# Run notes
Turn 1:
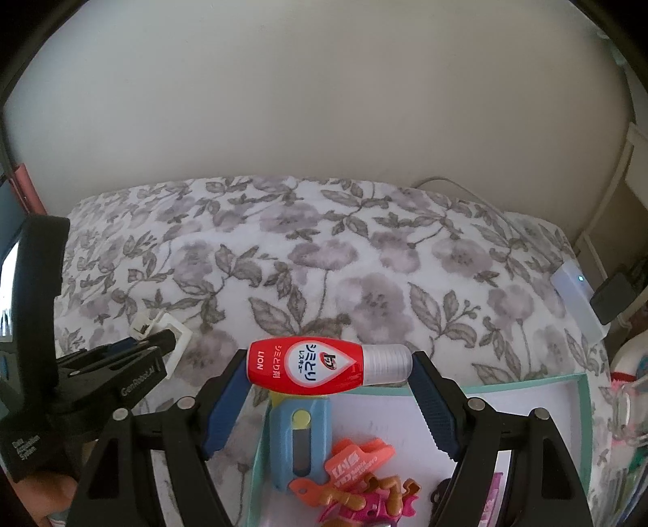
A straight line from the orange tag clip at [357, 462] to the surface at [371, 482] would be 1.7 centimetres long.
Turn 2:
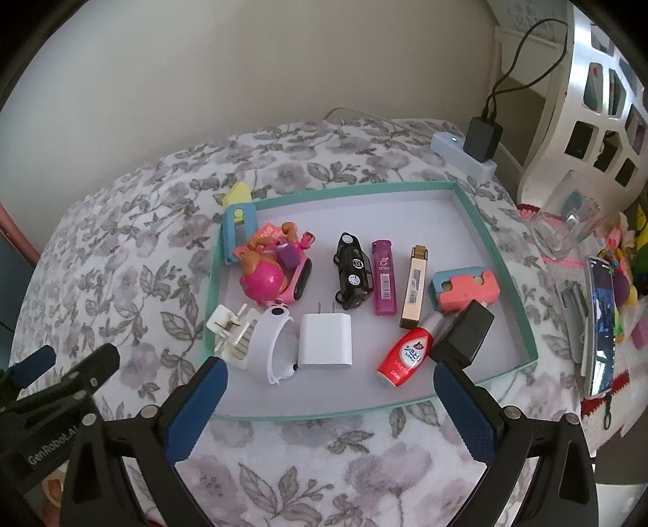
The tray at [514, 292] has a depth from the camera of 19.4 centimetres.
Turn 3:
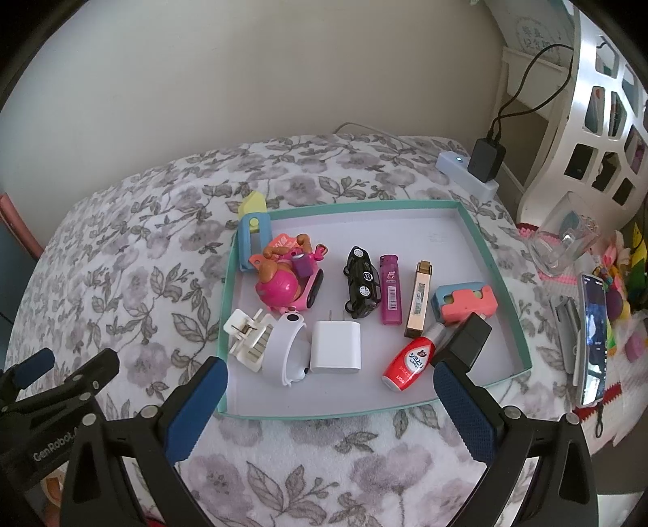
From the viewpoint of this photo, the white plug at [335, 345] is 20.3 centimetres away.
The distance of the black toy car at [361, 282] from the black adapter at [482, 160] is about 29.1 centimetres.
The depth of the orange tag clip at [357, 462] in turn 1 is 12.7 centimetres.
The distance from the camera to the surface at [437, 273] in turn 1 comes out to 24.4 centimetres.
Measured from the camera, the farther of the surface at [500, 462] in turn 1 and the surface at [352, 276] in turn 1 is the surface at [352, 276] in turn 1.
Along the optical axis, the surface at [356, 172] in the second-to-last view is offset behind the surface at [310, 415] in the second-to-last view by 14.7 centimetres.
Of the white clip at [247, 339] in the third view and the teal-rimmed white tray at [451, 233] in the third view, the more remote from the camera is the teal-rimmed white tray.
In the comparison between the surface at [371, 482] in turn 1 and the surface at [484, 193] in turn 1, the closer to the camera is the surface at [371, 482] in turn 1.
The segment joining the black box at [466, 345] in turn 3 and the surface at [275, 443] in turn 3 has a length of 18.6 centimetres.
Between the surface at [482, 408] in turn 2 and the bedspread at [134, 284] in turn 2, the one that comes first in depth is the surface at [482, 408] in turn 2.
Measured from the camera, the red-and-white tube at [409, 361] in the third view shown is 19.7 centimetres away.
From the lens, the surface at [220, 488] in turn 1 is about 13.3 centimetres away.
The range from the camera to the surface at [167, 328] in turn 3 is 25.2 centimetres.
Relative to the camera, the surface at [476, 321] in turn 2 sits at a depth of 17.2 centimetres.
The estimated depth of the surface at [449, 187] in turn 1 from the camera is 33.6 centimetres.
